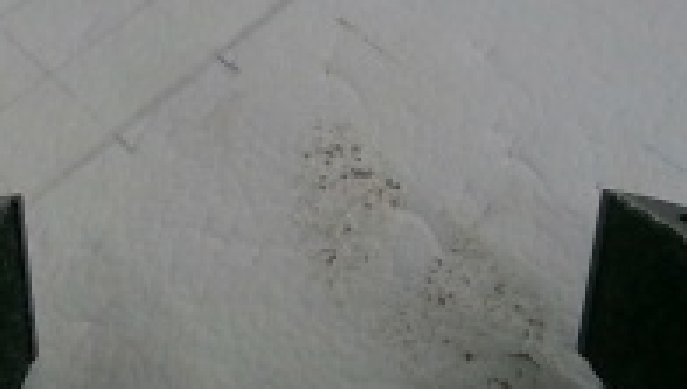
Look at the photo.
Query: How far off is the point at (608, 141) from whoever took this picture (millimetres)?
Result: Roughly 128mm
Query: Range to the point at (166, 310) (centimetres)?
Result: Roughly 11.1cm
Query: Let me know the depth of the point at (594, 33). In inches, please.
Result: Roughly 5.5in
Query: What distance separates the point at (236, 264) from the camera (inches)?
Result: Roughly 4.6in
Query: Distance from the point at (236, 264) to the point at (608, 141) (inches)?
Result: Roughly 2.4in
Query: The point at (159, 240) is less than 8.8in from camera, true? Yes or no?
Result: Yes
